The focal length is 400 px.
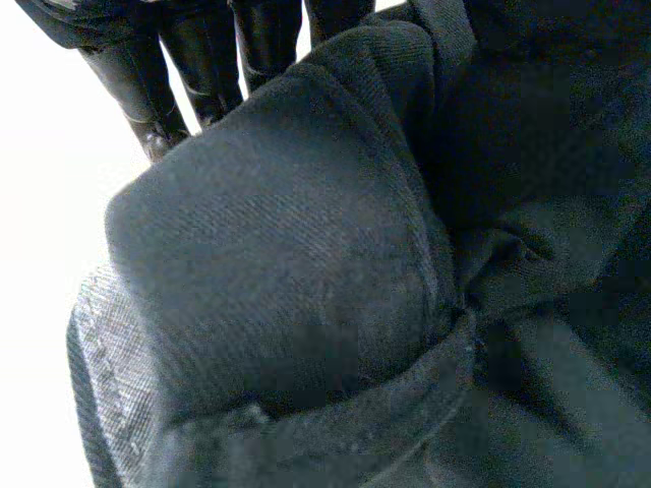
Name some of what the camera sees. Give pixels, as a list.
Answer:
- dark garment [286, 276]

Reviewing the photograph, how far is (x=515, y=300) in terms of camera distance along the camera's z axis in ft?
0.24

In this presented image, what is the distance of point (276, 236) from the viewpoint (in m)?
0.07
